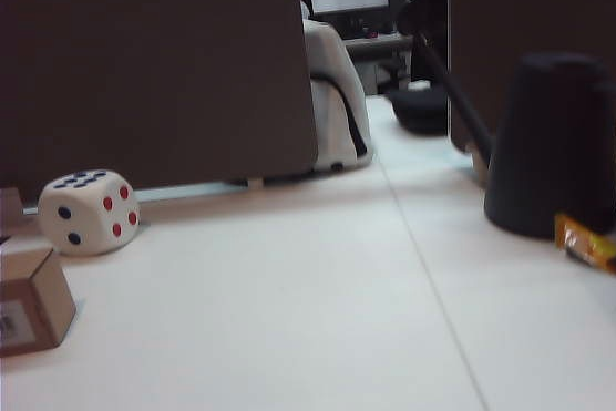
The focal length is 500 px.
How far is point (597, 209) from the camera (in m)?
0.530
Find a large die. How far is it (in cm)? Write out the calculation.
Location: (90, 211)
Endpoints: (75, 173), (102, 254)
Size in the image = √((102 - 75)² + (254 - 173)²) = 85 px
Actual size ≈ 10.5 cm
Distance = focal length × actual size / size in the image = 500 × 10.5 / 85 = 61.8 cm
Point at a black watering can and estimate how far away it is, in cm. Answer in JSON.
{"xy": [556, 144], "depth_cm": 51.3}
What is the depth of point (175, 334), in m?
0.438
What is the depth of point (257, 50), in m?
0.676
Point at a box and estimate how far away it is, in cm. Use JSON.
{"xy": [33, 299], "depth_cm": 41.3}
